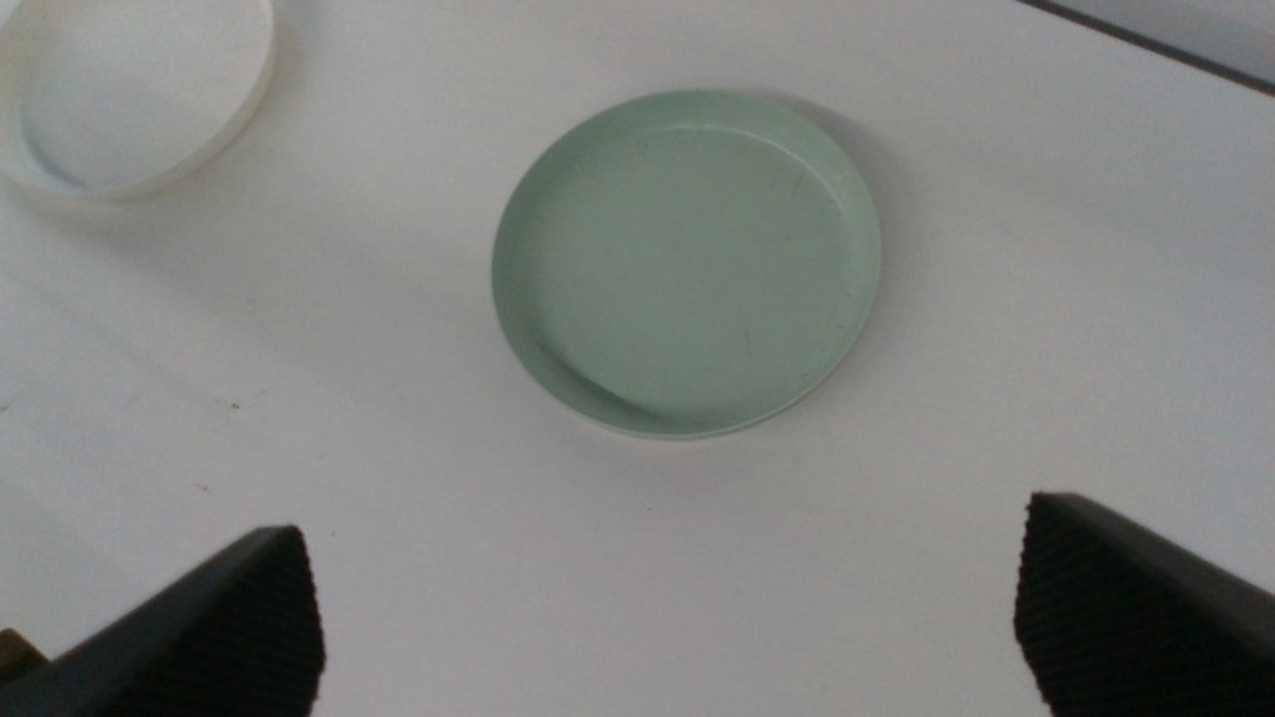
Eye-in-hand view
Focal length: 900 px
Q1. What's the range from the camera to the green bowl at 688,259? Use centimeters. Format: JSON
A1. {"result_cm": 43.9}

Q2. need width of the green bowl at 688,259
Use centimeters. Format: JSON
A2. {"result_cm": 18.5}

